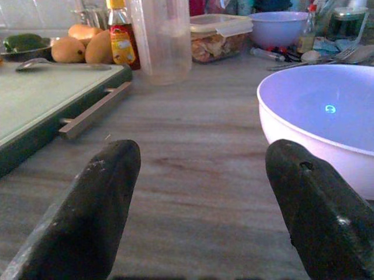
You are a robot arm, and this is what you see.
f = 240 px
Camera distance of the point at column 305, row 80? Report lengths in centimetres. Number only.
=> 20.8
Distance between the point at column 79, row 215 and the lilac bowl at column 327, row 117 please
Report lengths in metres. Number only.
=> 0.214
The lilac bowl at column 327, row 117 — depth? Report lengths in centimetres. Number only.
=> 20.6
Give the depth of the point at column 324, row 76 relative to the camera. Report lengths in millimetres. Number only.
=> 209
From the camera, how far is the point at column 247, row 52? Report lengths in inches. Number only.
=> 18.9
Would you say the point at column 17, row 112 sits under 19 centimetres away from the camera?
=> nope
